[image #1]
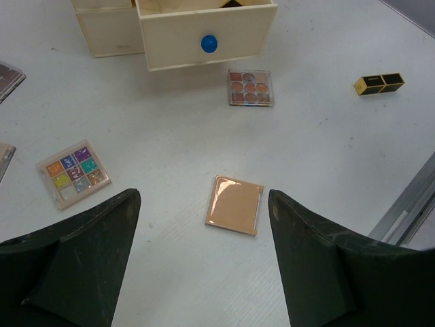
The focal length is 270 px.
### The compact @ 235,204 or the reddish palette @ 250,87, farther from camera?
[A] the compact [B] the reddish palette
B

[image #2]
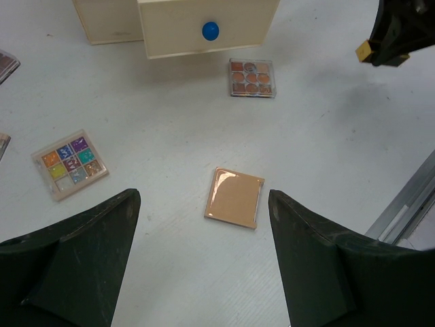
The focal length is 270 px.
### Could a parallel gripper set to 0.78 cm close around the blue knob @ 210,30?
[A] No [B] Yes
A

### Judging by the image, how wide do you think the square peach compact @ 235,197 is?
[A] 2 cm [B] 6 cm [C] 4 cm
B

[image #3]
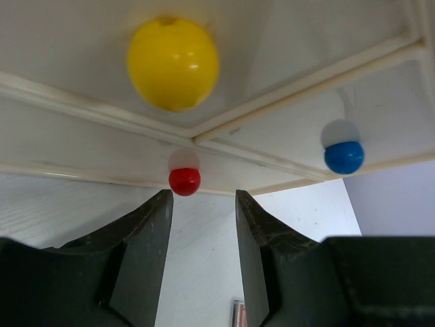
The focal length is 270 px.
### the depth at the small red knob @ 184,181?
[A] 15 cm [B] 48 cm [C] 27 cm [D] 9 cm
A

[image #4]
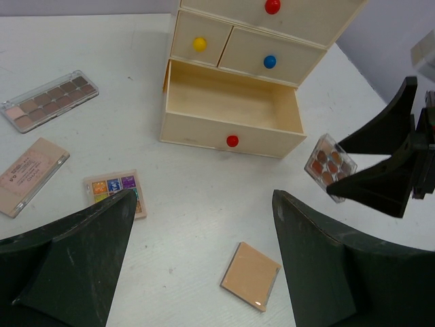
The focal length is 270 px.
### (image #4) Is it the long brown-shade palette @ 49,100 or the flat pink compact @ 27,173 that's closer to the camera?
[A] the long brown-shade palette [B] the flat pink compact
B

